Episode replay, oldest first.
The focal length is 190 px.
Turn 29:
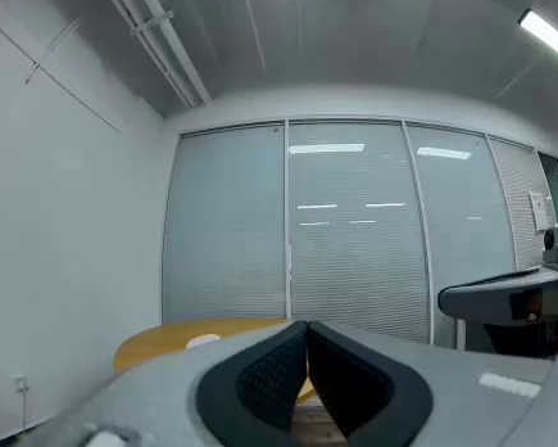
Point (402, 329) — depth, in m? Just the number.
1.2

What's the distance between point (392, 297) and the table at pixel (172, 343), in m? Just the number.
1.4

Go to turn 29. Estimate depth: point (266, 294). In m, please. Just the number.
1.4

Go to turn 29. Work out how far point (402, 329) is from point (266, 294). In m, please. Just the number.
1.1

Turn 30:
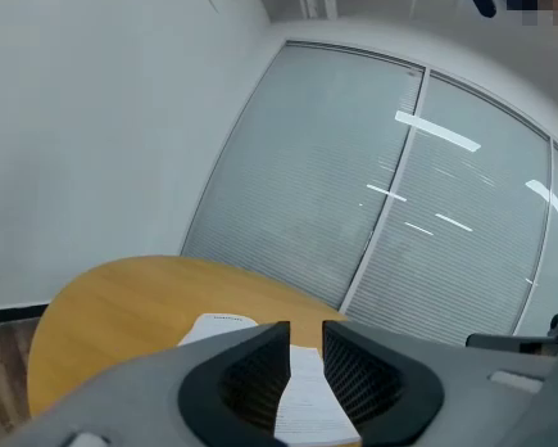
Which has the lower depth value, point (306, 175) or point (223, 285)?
point (223, 285)

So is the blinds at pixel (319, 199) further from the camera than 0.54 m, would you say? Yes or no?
yes

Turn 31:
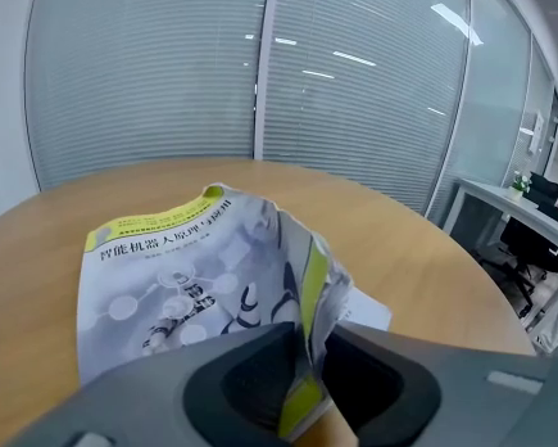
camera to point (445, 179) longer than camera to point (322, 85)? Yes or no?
yes

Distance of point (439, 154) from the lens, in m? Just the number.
0.9

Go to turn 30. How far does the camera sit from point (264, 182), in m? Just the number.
1.2

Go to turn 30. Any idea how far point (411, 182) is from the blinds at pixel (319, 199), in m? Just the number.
0.5

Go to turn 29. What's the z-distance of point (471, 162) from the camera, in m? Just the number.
1.4

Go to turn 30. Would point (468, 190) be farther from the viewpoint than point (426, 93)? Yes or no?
no

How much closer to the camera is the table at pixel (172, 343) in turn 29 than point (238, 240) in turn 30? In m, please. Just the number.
0.4

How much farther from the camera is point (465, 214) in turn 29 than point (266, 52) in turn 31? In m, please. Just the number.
0.7

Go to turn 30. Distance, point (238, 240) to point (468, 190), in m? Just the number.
1.4

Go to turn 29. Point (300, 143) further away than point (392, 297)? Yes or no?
yes

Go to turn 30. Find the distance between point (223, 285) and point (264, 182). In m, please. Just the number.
0.7

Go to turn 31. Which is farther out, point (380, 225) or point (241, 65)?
point (241, 65)

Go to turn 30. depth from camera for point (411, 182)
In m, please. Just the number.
0.9

